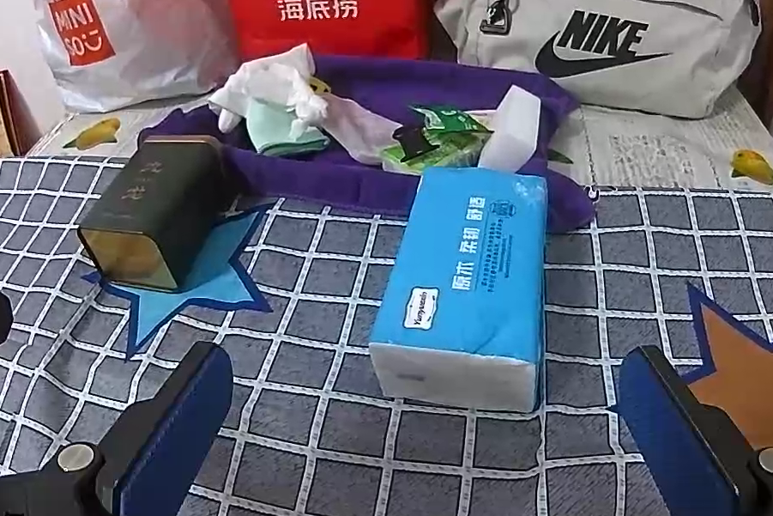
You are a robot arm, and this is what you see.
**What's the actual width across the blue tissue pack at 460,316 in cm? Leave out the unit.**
9

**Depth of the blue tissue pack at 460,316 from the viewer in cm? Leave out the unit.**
27

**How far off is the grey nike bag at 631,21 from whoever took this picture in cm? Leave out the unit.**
50

